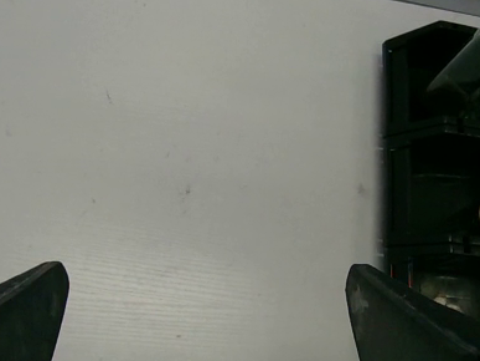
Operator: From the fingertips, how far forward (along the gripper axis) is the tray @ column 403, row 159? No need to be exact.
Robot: About 28 cm, forward only.
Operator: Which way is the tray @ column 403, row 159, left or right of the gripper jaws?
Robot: From what I can see, right.
